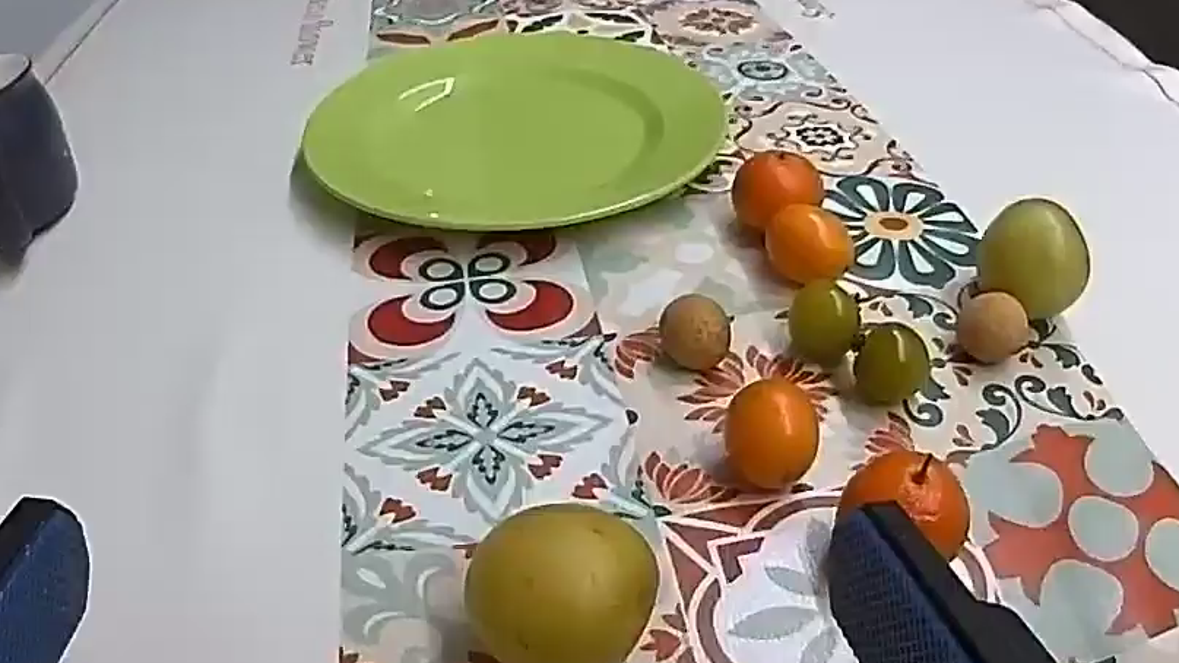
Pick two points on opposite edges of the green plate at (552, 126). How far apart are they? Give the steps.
Real span ~ 21.6 cm
Opposite edges: (304, 137), (724, 127)
Span in the image = sqrt((724 - 304)**2 + (137 - 127)**2) = 420 px
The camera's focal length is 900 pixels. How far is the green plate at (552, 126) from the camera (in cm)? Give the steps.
Depth = focal length * real span / span in the image = 900 * 21.6 / 420 = 46.3 cm
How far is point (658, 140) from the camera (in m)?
0.443
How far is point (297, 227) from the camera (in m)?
0.432
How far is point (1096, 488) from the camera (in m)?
0.245
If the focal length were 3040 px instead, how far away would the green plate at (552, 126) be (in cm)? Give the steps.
Depth = focal length * real span / span in the image = 3040 * 21.6 / 420 = 156.3 cm
